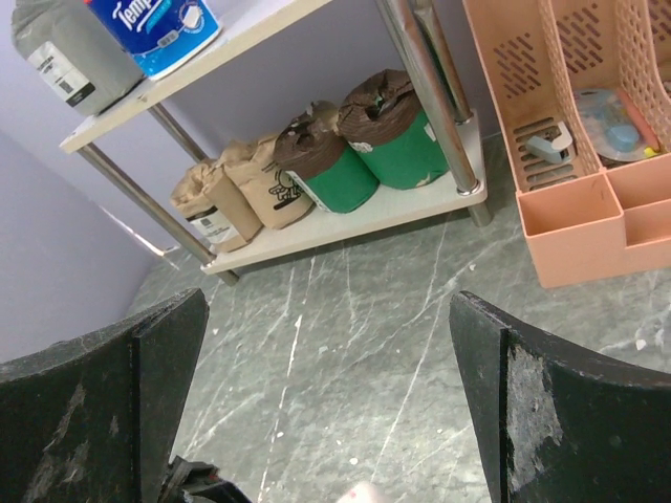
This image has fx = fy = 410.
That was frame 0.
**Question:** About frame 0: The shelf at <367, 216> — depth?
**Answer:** 589 mm

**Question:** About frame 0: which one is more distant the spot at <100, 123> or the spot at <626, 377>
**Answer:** the spot at <100, 123>

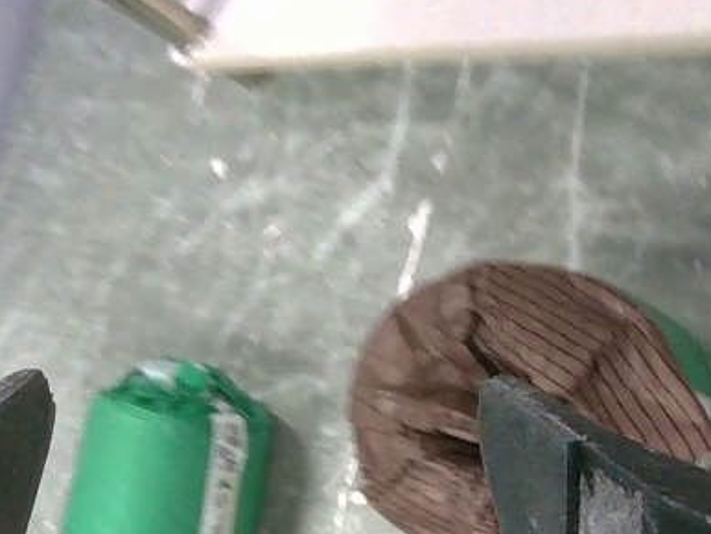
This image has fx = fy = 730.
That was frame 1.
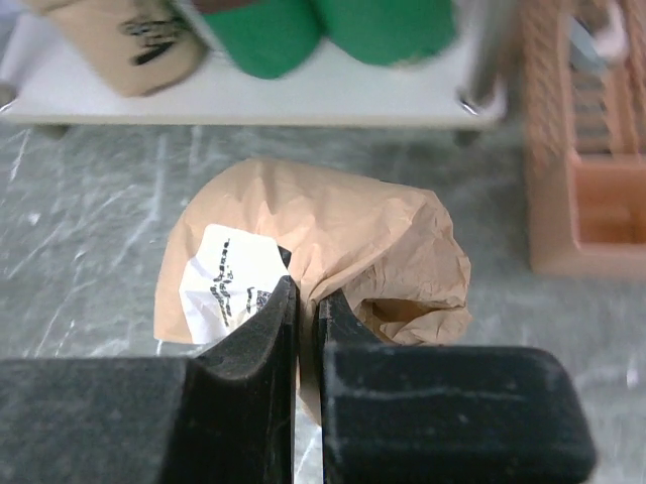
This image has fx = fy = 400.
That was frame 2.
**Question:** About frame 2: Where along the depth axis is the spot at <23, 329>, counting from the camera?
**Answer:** 403 mm

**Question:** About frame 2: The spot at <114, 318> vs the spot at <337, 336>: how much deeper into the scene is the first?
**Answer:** 300 mm

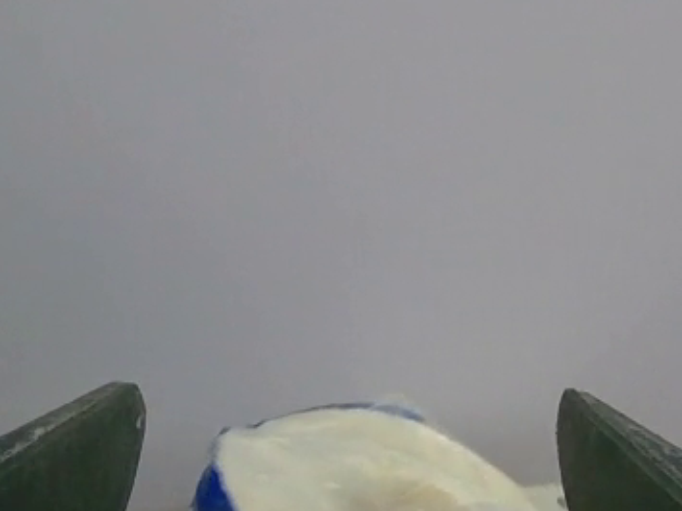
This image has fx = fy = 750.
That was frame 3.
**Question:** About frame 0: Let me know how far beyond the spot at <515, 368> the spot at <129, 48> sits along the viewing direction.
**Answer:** 350 mm

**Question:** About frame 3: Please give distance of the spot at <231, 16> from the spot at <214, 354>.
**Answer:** 142 mm

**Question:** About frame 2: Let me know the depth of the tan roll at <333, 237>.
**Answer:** 136 mm

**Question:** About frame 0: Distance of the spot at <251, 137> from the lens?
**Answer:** 762 mm

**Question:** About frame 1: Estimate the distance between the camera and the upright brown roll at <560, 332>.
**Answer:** 237 mm

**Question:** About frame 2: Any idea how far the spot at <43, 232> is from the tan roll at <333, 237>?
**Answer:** 431 mm

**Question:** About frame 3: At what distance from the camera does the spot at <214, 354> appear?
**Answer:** 336 mm

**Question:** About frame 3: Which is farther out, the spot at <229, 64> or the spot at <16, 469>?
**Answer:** the spot at <229, 64>

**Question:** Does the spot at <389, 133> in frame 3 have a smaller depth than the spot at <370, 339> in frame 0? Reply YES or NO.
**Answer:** YES

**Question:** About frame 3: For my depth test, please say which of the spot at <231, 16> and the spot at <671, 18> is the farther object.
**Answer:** the spot at <671, 18>

